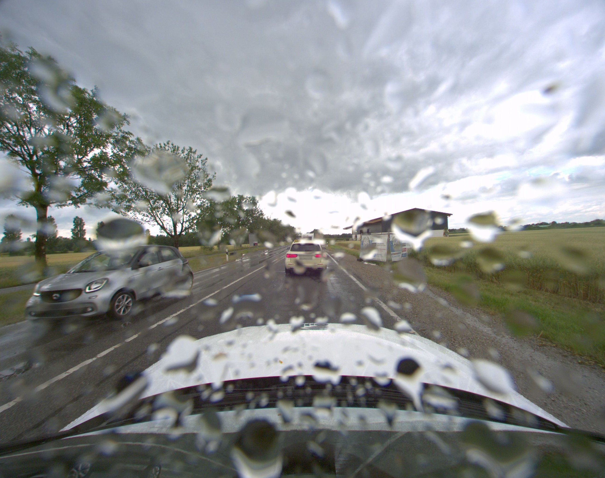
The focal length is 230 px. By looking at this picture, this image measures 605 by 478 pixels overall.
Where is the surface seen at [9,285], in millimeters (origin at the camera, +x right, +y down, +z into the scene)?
(-14730, 2332, 11231)

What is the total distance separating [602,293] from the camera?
5351 mm

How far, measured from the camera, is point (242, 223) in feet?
173

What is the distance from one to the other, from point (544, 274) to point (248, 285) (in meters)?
8.98

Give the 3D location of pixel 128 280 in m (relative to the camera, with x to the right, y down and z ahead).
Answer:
(-4.04, 0.95, 5.13)

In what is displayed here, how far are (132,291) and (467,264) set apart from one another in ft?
37.9

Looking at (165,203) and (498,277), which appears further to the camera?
(165,203)

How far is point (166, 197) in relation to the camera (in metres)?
28.4

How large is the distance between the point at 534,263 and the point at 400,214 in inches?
2876

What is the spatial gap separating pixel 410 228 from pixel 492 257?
238ft

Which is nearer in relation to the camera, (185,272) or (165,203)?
(185,272)

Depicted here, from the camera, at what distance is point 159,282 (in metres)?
5.88

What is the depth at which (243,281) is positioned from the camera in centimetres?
842

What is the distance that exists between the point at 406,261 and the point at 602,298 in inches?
397

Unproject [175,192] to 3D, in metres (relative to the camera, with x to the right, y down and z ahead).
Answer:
(-15.66, -5.28, 27.02)

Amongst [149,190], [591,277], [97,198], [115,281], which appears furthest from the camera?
[149,190]

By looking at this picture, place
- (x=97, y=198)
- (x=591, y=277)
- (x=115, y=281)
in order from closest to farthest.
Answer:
1. (x=115, y=281)
2. (x=591, y=277)
3. (x=97, y=198)

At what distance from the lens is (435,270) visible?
10.7 meters

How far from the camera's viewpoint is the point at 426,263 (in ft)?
43.3

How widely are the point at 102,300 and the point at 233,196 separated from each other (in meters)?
54.1

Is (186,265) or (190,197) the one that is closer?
(186,265)

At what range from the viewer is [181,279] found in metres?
6.98

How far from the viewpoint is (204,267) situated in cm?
1472
